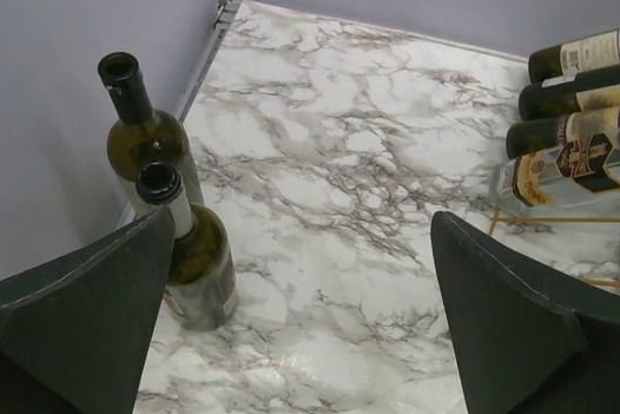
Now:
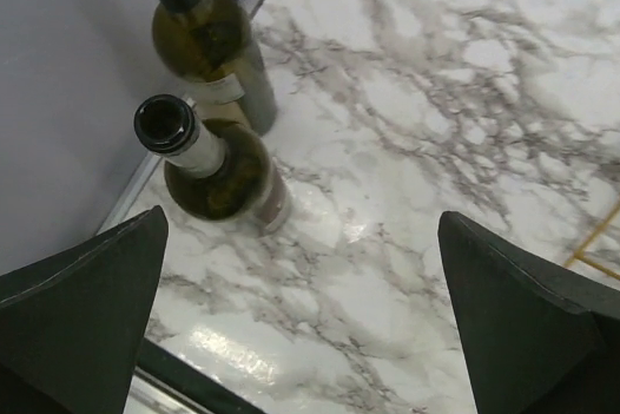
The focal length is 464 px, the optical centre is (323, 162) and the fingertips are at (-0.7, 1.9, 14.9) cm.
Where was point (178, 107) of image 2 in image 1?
[169, 167]
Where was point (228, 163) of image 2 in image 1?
[196, 229]
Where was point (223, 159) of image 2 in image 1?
[192, 225]
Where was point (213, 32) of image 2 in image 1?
[159, 142]
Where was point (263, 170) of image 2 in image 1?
[221, 240]
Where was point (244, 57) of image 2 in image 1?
[184, 163]
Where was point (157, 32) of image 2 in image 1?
[111, 147]
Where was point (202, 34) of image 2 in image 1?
[152, 143]
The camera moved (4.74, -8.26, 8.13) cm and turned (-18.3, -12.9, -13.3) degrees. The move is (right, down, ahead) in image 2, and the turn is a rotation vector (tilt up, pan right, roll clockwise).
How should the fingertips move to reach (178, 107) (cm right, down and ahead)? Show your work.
Match in image 1: (169, 167)
Lens distortion: small
Without the rotation = (169, 167) rotated by (18.3, 12.9, 13.3) degrees = (293, -7)
Parallax in x = 293 - 178 = 115 px
Pixels from centre = 293 - 323 = -30 px
Depth = (focal length * move right - pixels from centre * move ahead) / parallax = (464 * 4.74 - (-30) * 8.13) / 115 = (2199.36 - (-243.9)) / 115 = 2443.26 / 115 = 21.2 cm
Right of the camera = (x - centre x) * depth / focal length = (178 - 323) * 21.2 / 464 = -6.6 cm
Down from the camera = (y - centre y) * depth / focal length = (107 - 162) * 21.2 / 464 = -2.5 cm
Offset = (right, down, depth) - fingertips = (-6.6, -2.5, 21.2) - (-0.7, 1.9, 14.9) = (-5.9, -4.4, 6.3) cm
Is that point where the fingertips would close? no
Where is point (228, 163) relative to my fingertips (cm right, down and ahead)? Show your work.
Match in image 1: (196, 229)
Lens distortion: small
Without the rotation = (196, 229) rotated by (18.3, 12.9, 13.3) degrees = (308, 62)
Parallax in y = 62 - 163 = -101 px
Pixels from centre = 62 - 162 = -100 px
Depth = (focal length * move down - pixels from centre * move ahead) / parallax = (464 * (-8.26) - (-100) * 8.13) / (-101) = (-3832.64 - (-813)) / (-101) = -3019.64 / (-101) = 29.9 cm
Right of the camera = (x - centre x) * depth / focal length = (228 - 323) * 29.9 / 464 = -6.1 cm
Down from the camera = (y - centre y) * depth / focal length = (163 - 162) * 29.9 / 464 = 0.1 cm
Offset = (right, down, depth) - fingertips = (-6.1, 0.1, 29.9) - (-0.7, 1.9, 14.9) = (-5.4, -1.8, 15.0) cm
Is that point where the fingertips would close? no
